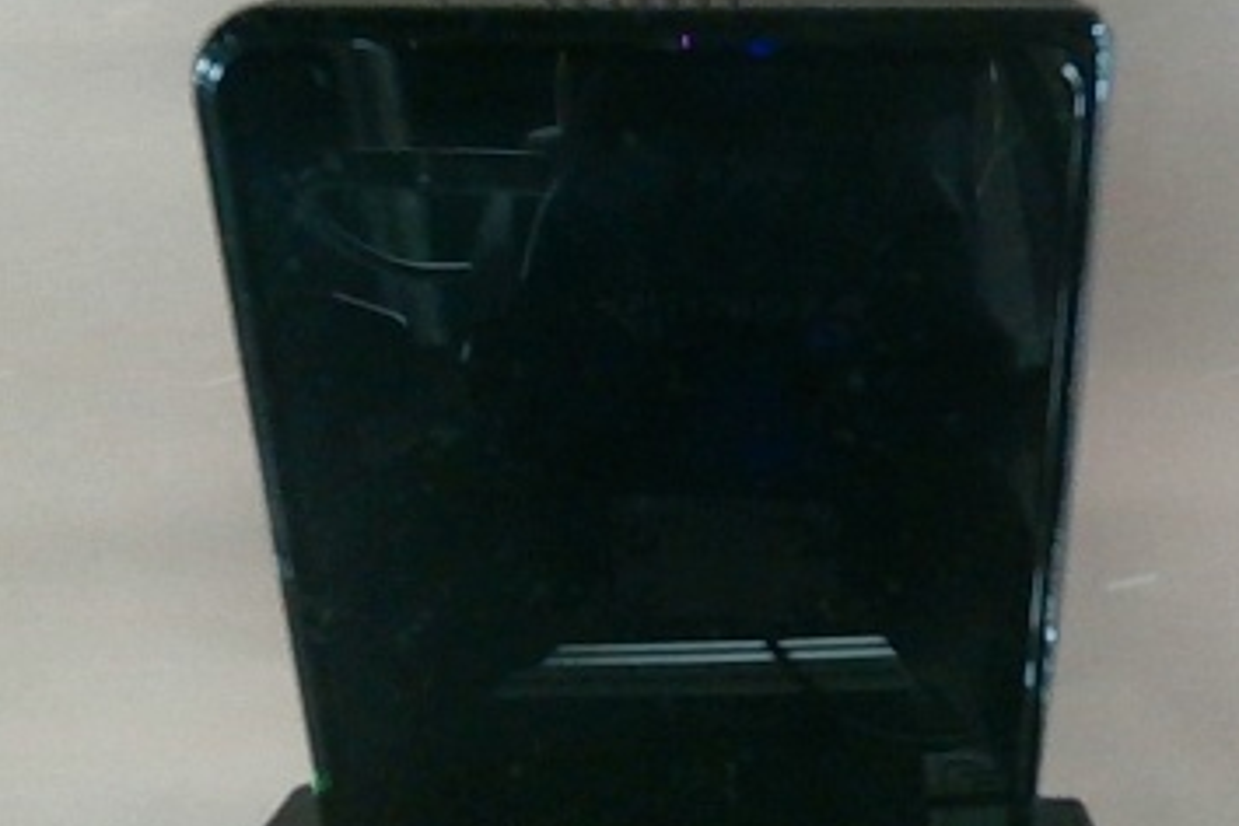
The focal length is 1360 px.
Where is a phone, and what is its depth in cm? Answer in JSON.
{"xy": [659, 313], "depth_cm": 11.2}
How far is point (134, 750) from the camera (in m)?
0.228
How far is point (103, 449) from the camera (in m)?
0.204
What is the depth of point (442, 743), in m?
0.129
